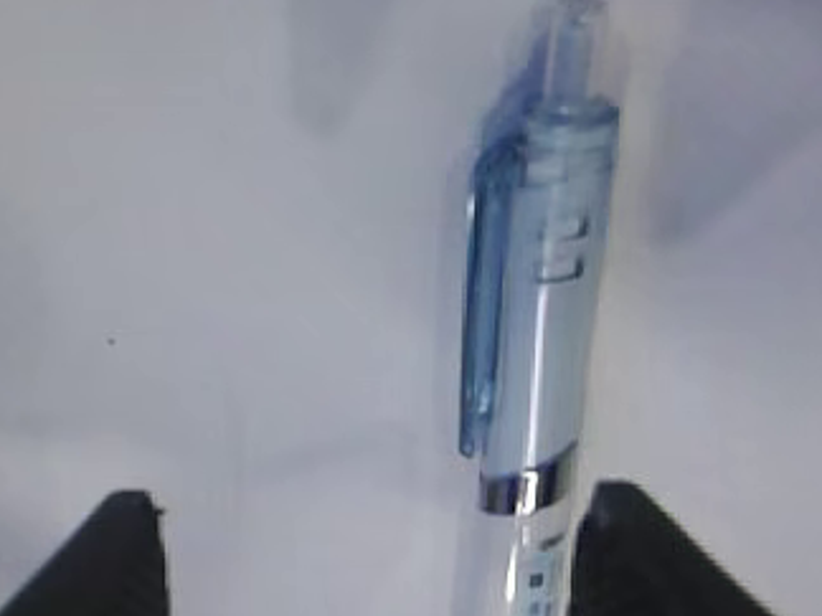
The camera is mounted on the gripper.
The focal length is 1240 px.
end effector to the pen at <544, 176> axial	27 millimetres
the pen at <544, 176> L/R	right
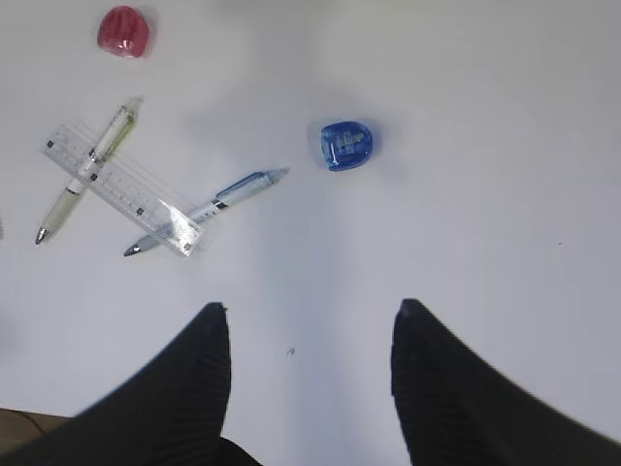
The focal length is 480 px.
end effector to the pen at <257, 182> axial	264 millimetres
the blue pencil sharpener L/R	right
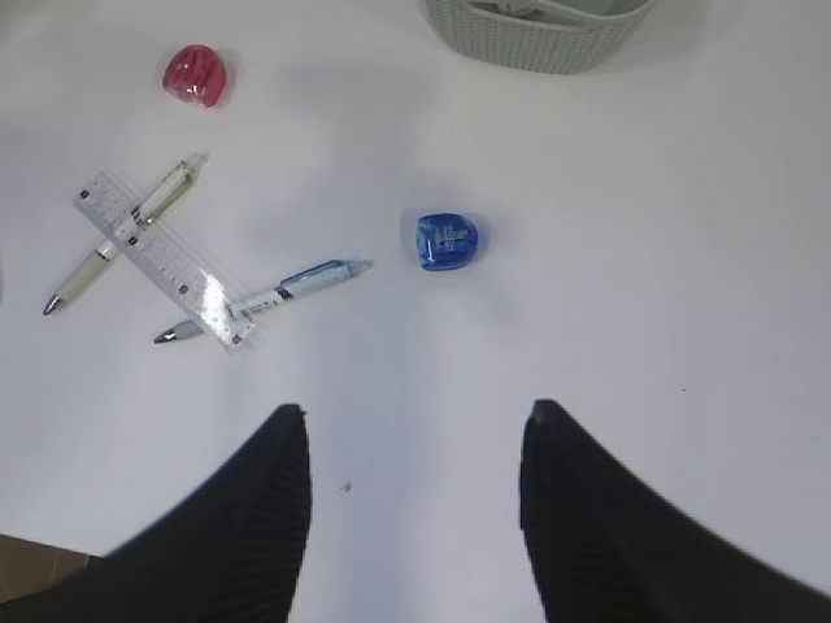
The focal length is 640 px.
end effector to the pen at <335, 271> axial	293 millimetres
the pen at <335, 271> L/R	left
